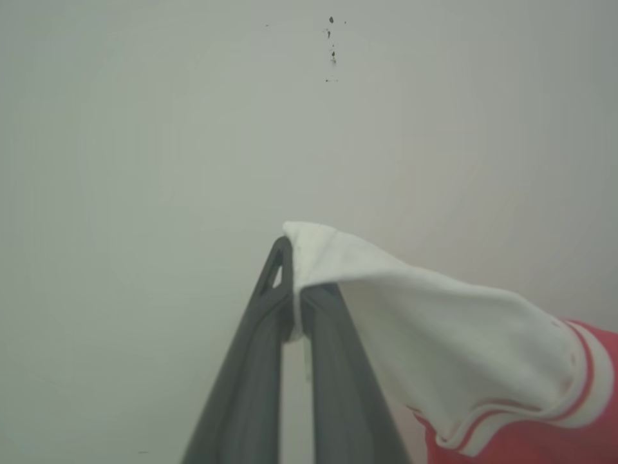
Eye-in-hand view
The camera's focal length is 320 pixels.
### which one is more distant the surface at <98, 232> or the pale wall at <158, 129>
The pale wall at <158, 129>

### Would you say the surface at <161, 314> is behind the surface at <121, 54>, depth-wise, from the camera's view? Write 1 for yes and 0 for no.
0

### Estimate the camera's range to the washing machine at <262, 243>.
Not in the image

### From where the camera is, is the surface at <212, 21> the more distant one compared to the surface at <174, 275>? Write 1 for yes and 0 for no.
1

